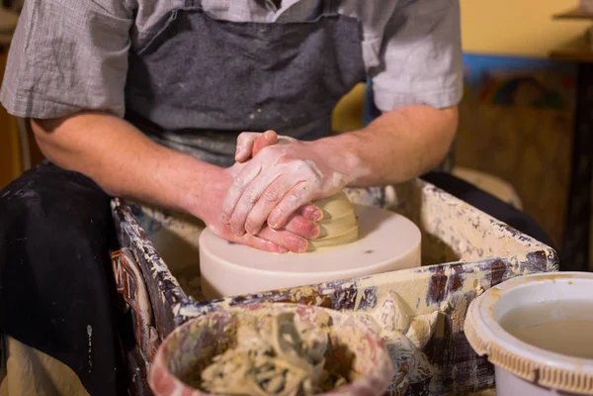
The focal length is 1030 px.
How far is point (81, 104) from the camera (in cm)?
148.6
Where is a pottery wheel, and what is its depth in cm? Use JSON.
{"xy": [327, 256], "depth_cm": 133.0}
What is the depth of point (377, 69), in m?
1.678
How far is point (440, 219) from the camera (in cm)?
154.5
